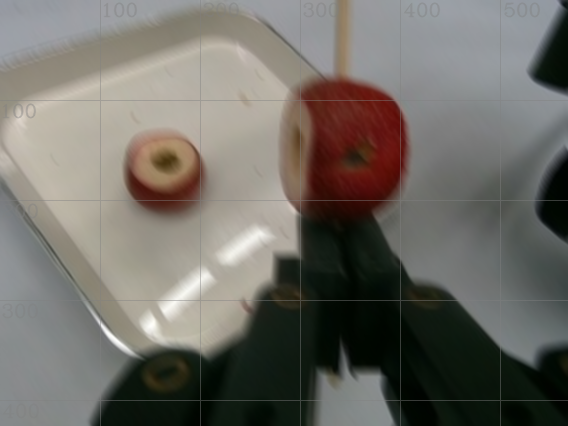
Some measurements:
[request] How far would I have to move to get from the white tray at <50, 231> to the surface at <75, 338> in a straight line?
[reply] 4.0 cm.
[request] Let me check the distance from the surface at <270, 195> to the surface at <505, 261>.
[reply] 12.7 cm.
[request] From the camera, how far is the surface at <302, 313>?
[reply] 6.6 cm.
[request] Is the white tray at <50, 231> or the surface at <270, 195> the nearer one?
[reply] The white tray at <50, 231>.
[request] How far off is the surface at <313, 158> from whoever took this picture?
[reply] 8.1 cm.
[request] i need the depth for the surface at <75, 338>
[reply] 13.6 cm.
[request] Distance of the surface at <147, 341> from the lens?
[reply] 13.7 cm.
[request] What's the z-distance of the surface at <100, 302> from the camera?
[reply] 13.5 cm.
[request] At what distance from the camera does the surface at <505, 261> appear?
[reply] 19.7 cm.
